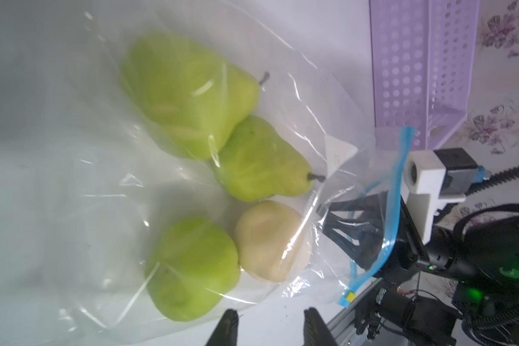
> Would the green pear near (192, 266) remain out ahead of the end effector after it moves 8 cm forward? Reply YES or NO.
NO
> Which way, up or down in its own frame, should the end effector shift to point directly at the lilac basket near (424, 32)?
up
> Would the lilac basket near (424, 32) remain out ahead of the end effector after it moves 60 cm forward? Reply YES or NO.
NO
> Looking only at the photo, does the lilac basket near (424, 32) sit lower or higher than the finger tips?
higher
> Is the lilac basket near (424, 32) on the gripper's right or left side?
right
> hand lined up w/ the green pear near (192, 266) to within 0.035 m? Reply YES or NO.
NO
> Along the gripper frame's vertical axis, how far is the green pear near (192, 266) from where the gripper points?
2.1 cm down
